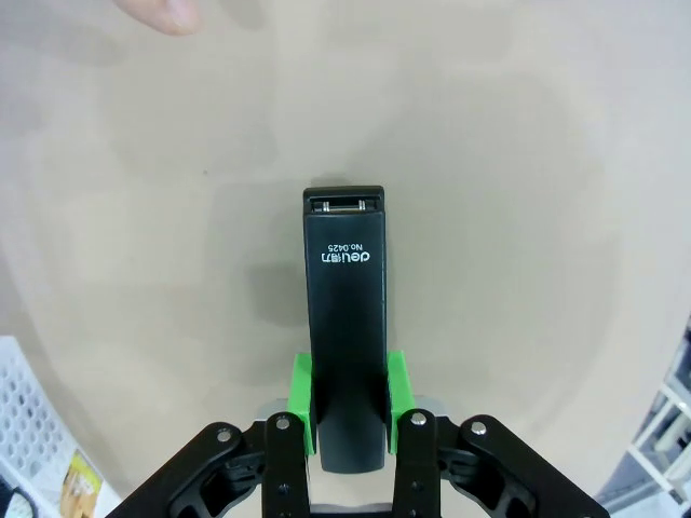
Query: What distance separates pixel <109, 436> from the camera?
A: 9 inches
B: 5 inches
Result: A: 9 inches
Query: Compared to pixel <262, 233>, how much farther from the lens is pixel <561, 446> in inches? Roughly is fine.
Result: 4 inches
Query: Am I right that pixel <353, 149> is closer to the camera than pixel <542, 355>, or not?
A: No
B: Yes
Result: B: Yes
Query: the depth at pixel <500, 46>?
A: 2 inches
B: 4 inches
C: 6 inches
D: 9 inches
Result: C: 6 inches
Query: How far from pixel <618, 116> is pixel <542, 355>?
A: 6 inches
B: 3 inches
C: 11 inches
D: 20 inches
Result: A: 6 inches
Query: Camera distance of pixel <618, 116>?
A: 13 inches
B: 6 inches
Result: B: 6 inches
